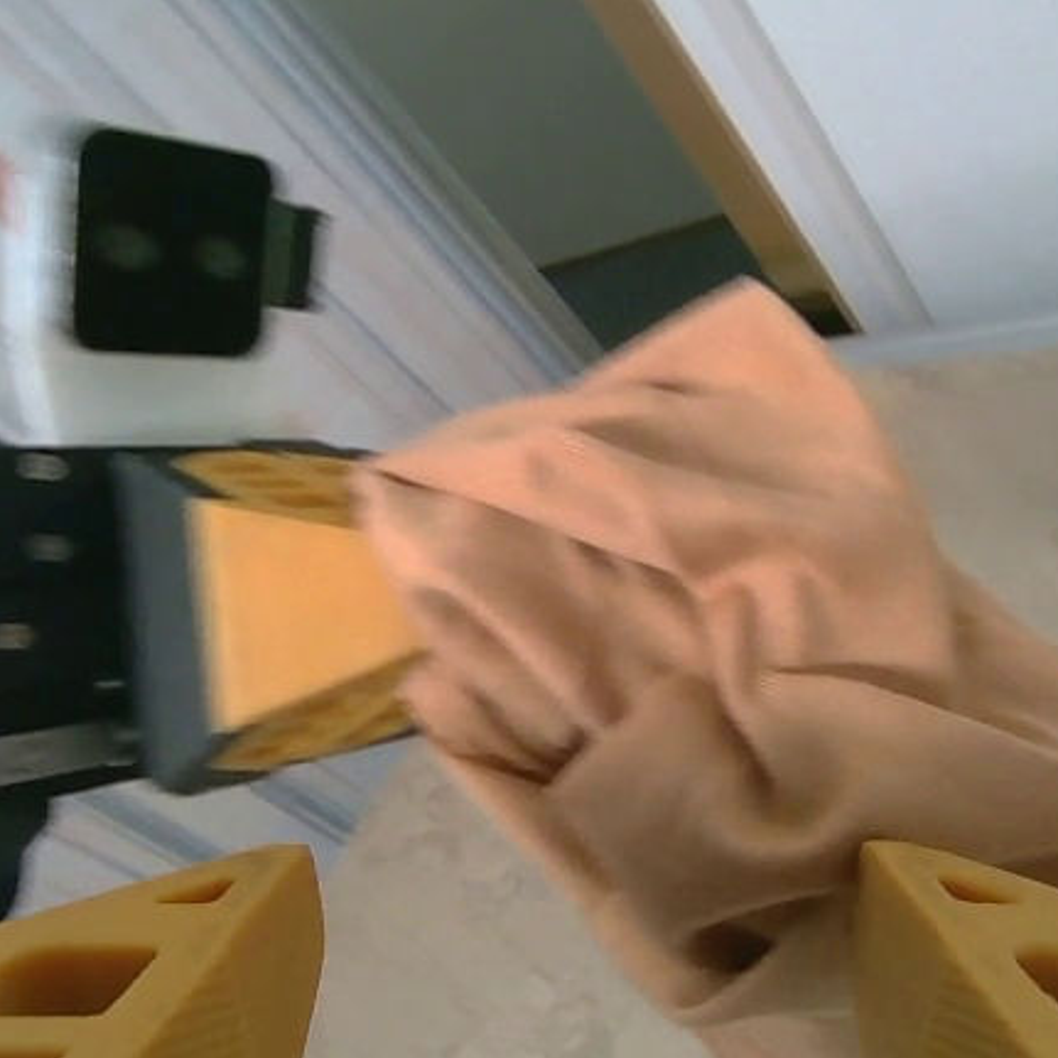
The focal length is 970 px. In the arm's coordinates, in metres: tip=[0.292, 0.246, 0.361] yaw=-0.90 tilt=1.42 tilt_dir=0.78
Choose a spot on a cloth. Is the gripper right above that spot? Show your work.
Cloth: at (713, 757)
Where the gripper would land: (725, 995)
Offset right in the image ≈ 0.011 m
Offset up in the image ≈ 0.017 m
Image right, in the arm's axes = (cos(yaw), sin(yaw)) = (cos(-0.90), sin(-0.90)) = (0.622, -0.783)
Image up, in the arm's axes = (-sin(yaw), cos(yaw)) = (0.783, 0.622)
Move = offset right · image right + offset up · image up = 0.011 · (0.622, -0.783) + 0.017 · (0.783, 0.622) = (0.020, 0.002) m
New position = tip + move = (0.292, 0.246) + (0.020, 0.002) = (0.312, 0.248) m
Distance to move = √(0.020² + 0.002²) = 0.02010 m
Lined up (within 0.02 m)? 0.02010 ≥ 0.02, so no
